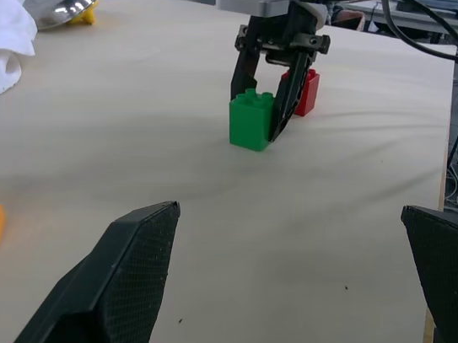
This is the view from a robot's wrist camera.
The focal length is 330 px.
Prompt: Please report the distance between the lens and the green cube @ x=252, y=119. [cm]
Response: 26.9

Prompt: Does the green cube @ x=252, y=119 stretch wider than 6 centimetres? Yes or no?
Response: no

Prompt: What is the maximum extent of the green cube @ x=252, y=119 (cm)?
Response: 5.0

